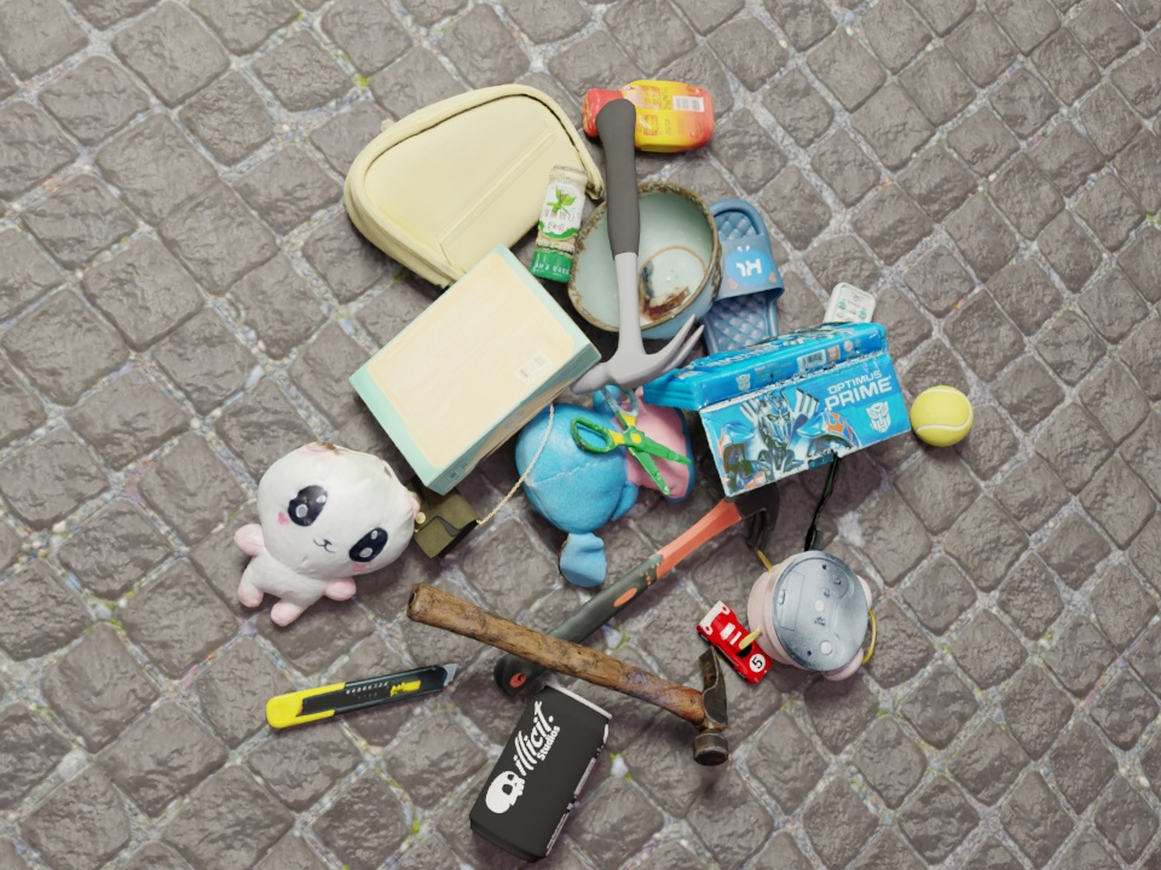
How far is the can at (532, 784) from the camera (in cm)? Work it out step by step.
Endpoints: (581, 697), (501, 848)
Real size ≈ 15.7 cm
Size in the image = √((581 − 501)² + (848 − 697)²) = 171 px
Focal length ≈ 1110 px
Distance from the camera = focal length × real size ÷ size in the image = 1110 × 15.7 ÷ 171 = 101.9 cm
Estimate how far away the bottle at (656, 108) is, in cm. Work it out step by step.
Endpoints: (582, 112), (714, 119)
Real size ≈ 13.8 cm
Size in the image = √((714 − 582)² + (119 − 112)²) = 132 px
Distance from the camera = focal length × real size ÷ size in the image = 1110 × 13.8 ÷ 132 = 116.0 cm
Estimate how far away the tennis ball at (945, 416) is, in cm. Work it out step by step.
Endpoints: (909, 416), (973, 416)
Real size ≈ 7.0 cm
Size in the image = 973 − 909 = 64 px
Distance from the camera = focal length × real size ÷ size in the image = 1110 × 7.0 ÷ 64 = 121.4 cm
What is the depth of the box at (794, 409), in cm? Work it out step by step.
Endpoints: (650, 402), (883, 326)
Real size ≈ 23.8 cm
Size in the image = √((883 − 650)² + (402 − 326)²) = 245 px
Distance from the camera = focal length × real size ÷ size in the image = 1110 × 23.8 ÷ 245 = 107.8 cm
